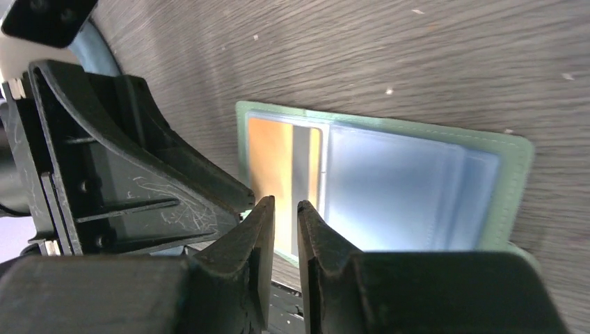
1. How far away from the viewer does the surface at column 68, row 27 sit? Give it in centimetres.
Looks like 17.7 cm.
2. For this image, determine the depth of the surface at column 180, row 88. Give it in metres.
About 0.259 m.
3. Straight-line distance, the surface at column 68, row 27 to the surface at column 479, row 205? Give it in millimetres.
Around 237 mm, point to point.
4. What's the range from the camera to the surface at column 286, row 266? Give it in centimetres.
Approximately 21.5 cm.
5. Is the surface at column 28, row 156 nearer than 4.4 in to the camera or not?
No
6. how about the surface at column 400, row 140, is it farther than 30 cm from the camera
No
